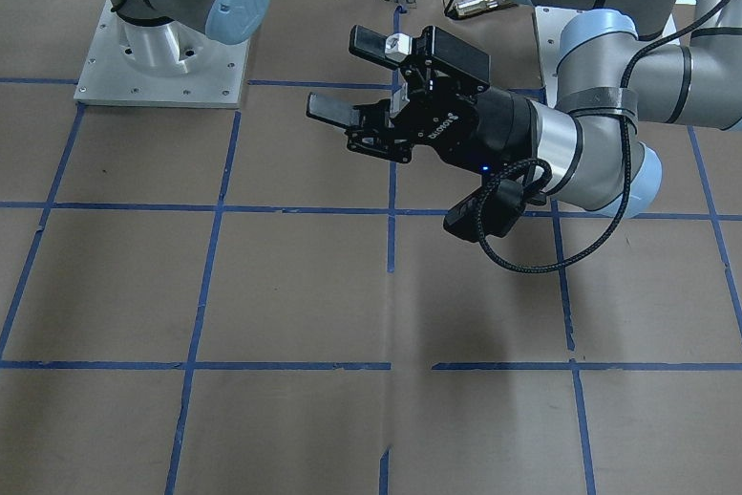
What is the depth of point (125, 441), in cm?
79.4
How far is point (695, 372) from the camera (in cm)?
86.6
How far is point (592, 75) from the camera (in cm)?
61.9
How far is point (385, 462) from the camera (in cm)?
79.3
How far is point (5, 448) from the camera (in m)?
0.776
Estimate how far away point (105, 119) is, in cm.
103.4
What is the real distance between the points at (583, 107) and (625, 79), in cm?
5.1
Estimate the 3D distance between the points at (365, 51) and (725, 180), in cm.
74.4
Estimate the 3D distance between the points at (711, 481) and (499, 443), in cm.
25.9
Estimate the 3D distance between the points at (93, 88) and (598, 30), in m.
0.810
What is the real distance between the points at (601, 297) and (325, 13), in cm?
69.3
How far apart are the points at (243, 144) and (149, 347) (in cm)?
34.7
